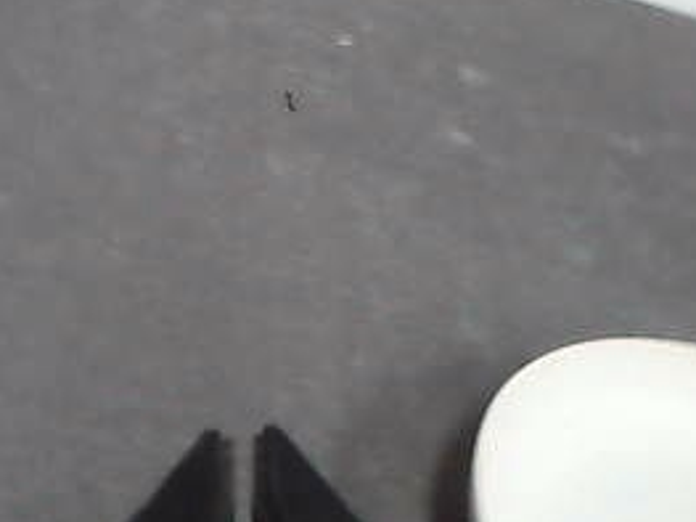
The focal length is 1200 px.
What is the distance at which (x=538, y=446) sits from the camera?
13.36 inches

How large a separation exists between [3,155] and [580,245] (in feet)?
0.729

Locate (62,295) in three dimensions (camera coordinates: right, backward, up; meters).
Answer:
(-0.081, -0.335, -0.010)

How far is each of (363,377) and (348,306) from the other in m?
0.033

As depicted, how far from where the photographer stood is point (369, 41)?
566 millimetres

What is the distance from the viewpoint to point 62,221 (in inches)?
14.28

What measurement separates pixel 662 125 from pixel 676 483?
10.98 inches

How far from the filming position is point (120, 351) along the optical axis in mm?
326

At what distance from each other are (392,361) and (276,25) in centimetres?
22.7

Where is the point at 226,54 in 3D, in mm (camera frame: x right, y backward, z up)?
(-51, -497, 87)

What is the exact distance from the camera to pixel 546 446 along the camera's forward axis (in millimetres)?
342

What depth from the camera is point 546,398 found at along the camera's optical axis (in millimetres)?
347

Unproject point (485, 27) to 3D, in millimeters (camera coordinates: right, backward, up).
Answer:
(72, -634, 123)

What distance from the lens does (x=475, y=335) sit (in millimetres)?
396

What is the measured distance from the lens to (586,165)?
53.4 centimetres

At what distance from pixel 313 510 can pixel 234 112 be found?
1.200 feet

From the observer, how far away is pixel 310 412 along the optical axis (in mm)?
336
